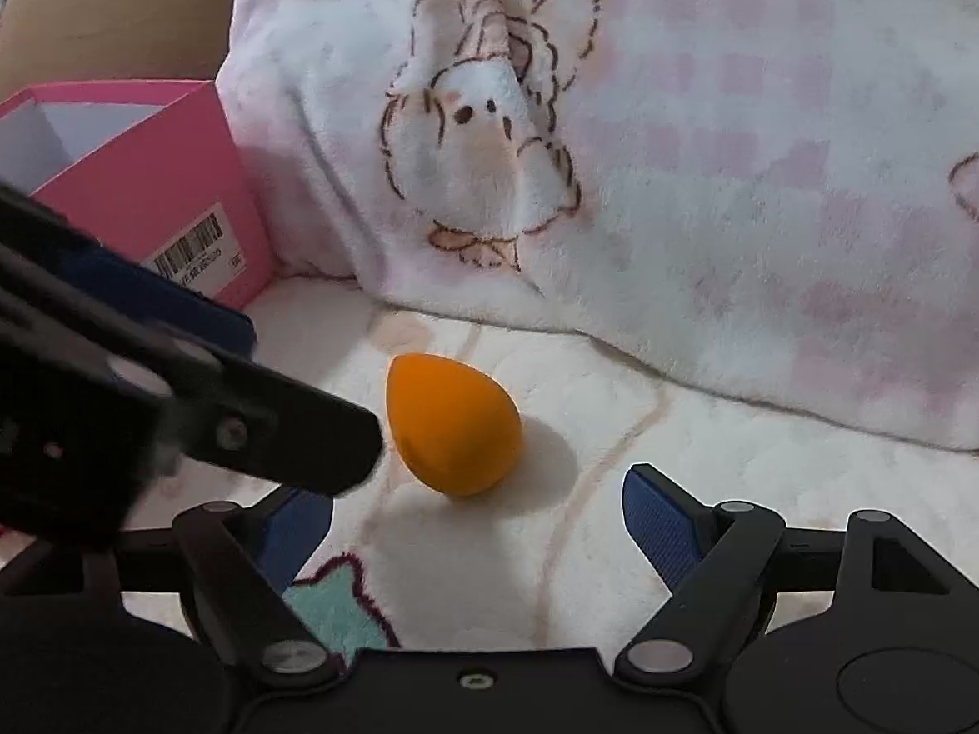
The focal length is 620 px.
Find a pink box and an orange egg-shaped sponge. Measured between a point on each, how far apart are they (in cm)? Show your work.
Pink box: at (137, 164), depth ~ 21.7 cm
Orange egg-shaped sponge: at (452, 420), depth ~ 18.5 cm
Difference in the image plane ~ 16.0 cm
Depth difference = 21.7 - 18.5 = 3.2 cm
Total distance = sqrt(difference in the image plane**2 + depth difference**2) = sqrt(16.0**2 + 3.2**2) = 16.3 cm
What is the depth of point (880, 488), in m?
0.173
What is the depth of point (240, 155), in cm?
27.4
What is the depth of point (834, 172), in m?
0.172
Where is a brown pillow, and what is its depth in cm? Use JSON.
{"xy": [105, 2], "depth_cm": 43.4}
